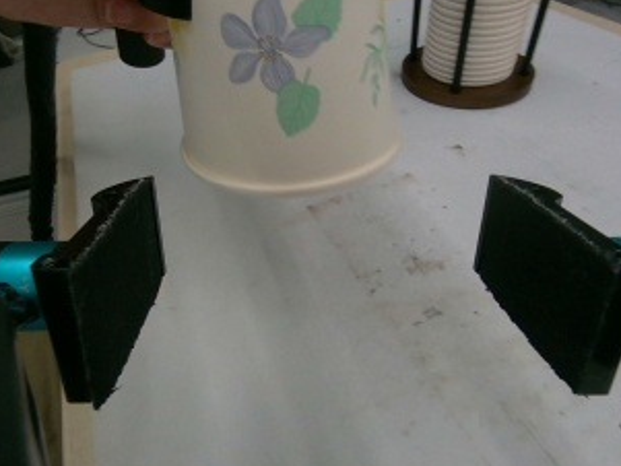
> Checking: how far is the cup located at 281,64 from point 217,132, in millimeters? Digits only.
27
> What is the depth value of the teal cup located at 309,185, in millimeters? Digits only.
Not in frame
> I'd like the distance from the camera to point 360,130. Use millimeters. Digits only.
126
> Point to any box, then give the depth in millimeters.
Not visible
